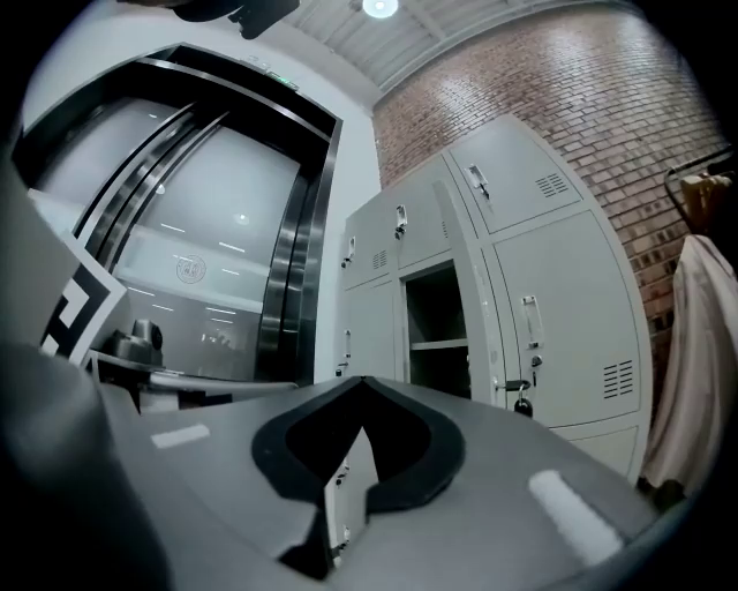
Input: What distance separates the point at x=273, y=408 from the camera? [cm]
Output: Roughly 6.1 cm from the viewpoint.
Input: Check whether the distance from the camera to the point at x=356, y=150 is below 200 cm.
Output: Yep.
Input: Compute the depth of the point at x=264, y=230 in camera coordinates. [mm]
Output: Around 827 mm.
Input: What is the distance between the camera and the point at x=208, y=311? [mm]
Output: Depth: 563 mm.
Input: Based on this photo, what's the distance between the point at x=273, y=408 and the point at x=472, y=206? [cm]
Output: Somewhere around 57.6 cm.
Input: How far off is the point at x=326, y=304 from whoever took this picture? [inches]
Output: The point at x=326, y=304 sits about 29.1 in away.
